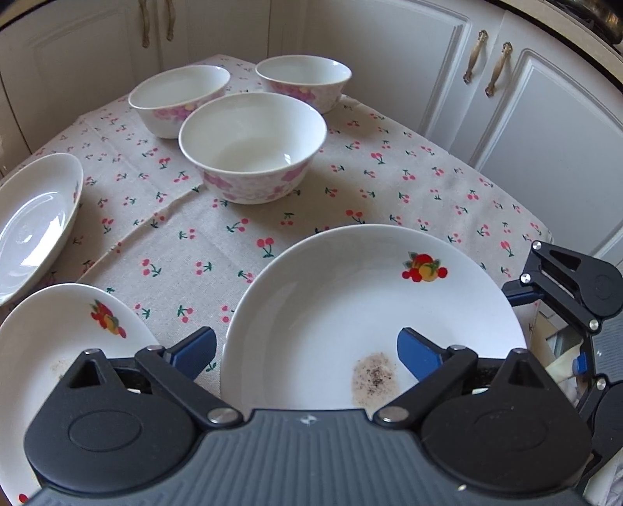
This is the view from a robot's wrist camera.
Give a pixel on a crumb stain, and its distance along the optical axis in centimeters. column 374, row 376, 15.5 centimetres
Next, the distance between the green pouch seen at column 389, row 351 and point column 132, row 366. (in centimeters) Not in this picture.
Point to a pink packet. Not in the image.
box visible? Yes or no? No.
